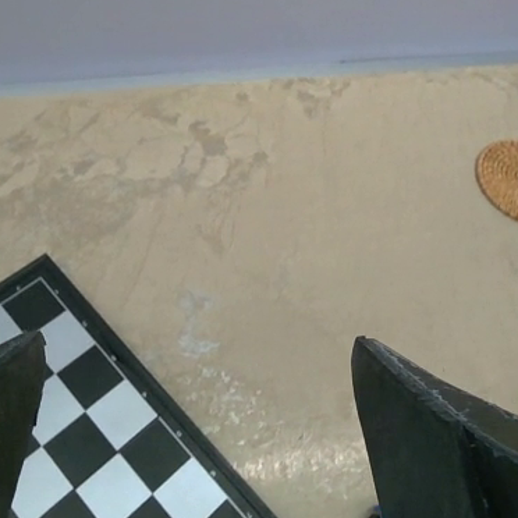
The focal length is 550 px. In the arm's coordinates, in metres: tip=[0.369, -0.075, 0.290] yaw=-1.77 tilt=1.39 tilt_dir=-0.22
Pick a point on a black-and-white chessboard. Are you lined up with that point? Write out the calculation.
Black-and-white chessboard: at (130, 501)
Spot straight below the gripper: (177, 491)
Offset right in the image ~ -0.030 m
Offset up in the image ~ -0.007 m
Image right, in the arm's axes = (cos(yaw), sin(yaw)) = (cos(-1.77), sin(-1.77)) = (-0.198, -0.980)
Image up, in the arm's axes = (-sin(yaw), cos(yaw)) = (0.980, -0.198)
Move = offset right * image right + offset up * image up = -0.030 * (-0.198, -0.980) + (-0.007) * (0.980, -0.198) = (-0.001, 0.031) m
Target = tip + move = (0.369, -0.075) + (-0.001, 0.031) = (0.368, -0.044) m
Distance to move = sqrt((-0.001)**2 + 0.031**2) = 0.031 m
Lined up (within 0.02 m)? 0.031 >= 0.02, so no
